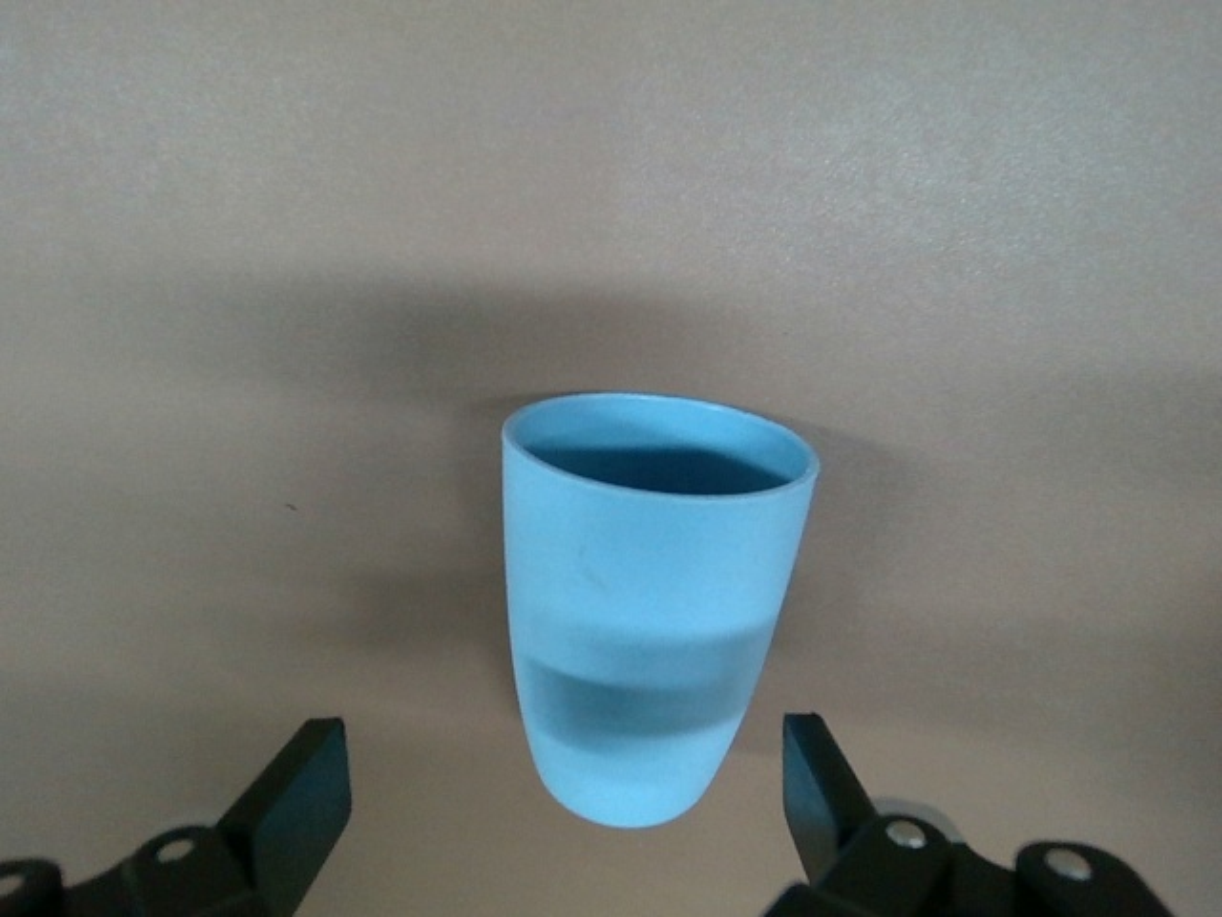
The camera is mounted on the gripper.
Please work out how wide the cup is. Tell me briefly. The cup measures 7.1 centimeters across.
What size is the cup along its longest edge? Tell me briefly. The true length of the cup, not its pixel size, is 12.0 centimeters.
For this image, determine the depth of the cup. Tell me briefly. From the viewpoint of this photo, the cup is 16.3 centimeters away.
